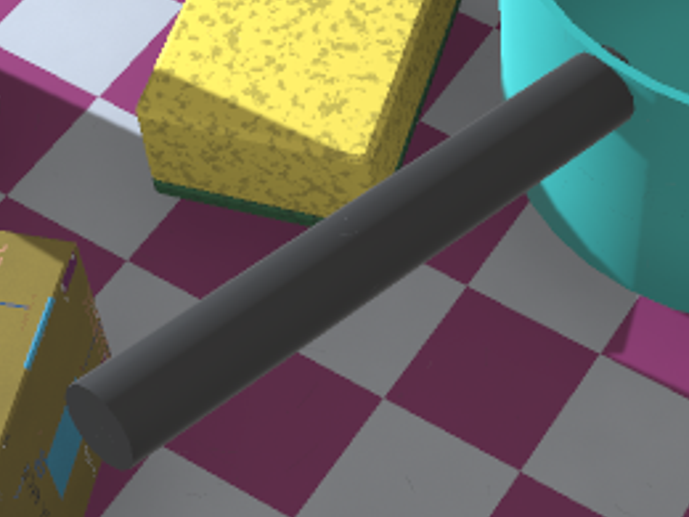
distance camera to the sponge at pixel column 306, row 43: 0.555 m
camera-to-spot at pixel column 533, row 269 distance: 0.552 m
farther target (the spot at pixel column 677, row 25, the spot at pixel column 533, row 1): the spot at pixel column 677, row 25
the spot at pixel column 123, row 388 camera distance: 0.390 m
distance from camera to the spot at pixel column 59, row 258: 0.469 m
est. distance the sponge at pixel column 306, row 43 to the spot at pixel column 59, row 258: 0.122 m
